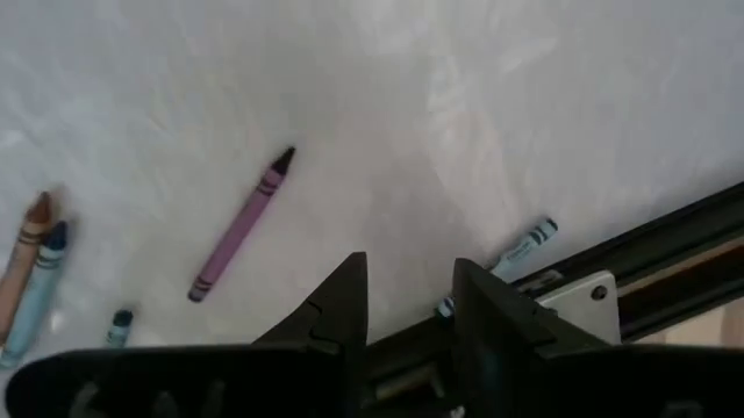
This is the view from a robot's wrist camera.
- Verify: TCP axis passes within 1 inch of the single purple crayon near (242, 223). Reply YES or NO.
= NO
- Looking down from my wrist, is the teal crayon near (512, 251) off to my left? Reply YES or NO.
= NO
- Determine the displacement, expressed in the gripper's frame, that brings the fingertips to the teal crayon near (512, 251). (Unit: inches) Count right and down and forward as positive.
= [2.6, 1.6, 3.7]
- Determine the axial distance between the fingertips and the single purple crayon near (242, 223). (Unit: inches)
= 2.6
